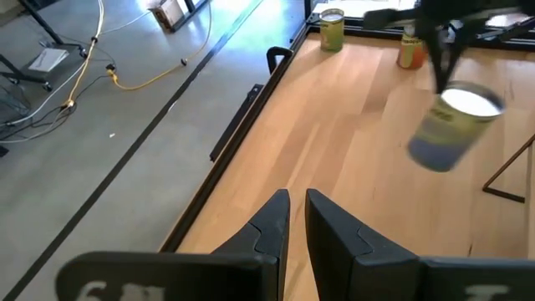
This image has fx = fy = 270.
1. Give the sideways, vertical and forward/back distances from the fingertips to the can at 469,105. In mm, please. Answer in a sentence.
To land the fingertips on the can at 469,105, translate the gripper 215 mm right, 2 mm up and 207 mm forward.
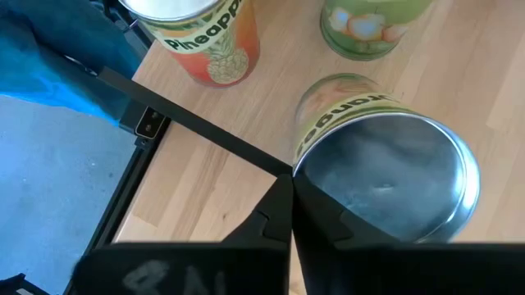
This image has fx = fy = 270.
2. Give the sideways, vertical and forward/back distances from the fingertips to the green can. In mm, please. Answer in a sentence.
To land the fingertips on the green can, translate the gripper 56 mm right, 69 mm up and 89 mm forward.
